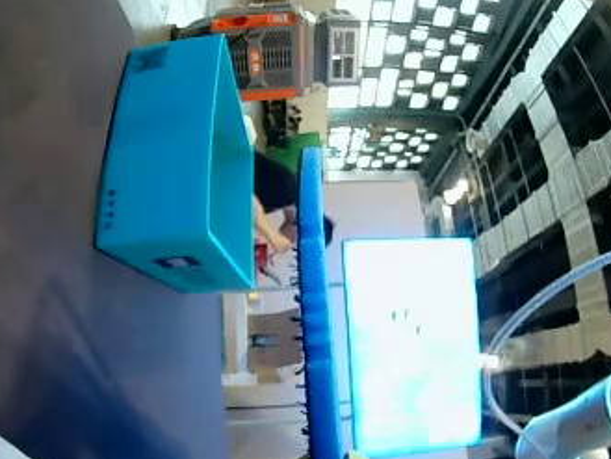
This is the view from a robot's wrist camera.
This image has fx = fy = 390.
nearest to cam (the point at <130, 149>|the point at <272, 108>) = The point at <130, 149>.
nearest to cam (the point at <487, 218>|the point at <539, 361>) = The point at <539, 361>.
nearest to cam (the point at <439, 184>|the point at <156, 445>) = The point at <156, 445>.
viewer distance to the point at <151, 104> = 0.46 m.
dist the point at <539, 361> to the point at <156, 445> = 6.19 m.
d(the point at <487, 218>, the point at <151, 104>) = 7.68 m.
